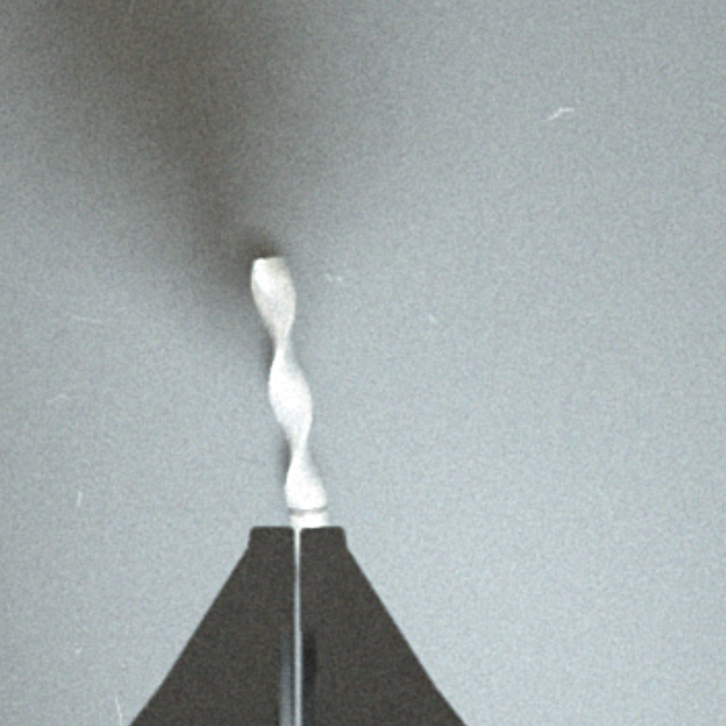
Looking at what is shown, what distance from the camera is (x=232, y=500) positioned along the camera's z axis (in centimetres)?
17.7

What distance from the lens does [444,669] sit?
18.7cm

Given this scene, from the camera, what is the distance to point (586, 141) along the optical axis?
0.534 feet

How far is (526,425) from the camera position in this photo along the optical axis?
0.574 ft

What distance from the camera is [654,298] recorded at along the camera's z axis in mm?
170

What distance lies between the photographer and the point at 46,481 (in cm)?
17.6

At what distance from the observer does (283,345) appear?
16.0cm

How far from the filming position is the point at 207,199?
163 mm
